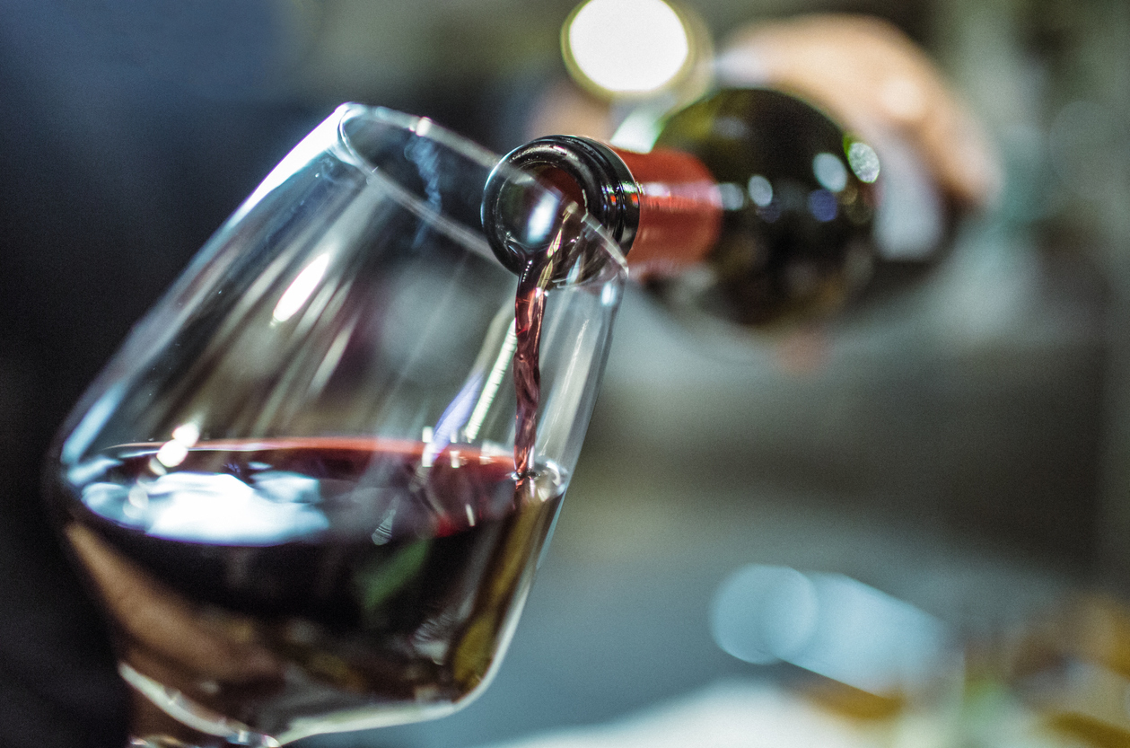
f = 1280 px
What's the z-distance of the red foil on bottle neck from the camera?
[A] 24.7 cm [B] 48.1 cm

[A] 24.7 cm

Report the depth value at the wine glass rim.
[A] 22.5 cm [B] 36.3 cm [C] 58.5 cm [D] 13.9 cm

[A] 22.5 cm

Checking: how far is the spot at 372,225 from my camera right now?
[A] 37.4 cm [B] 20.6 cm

[B] 20.6 cm

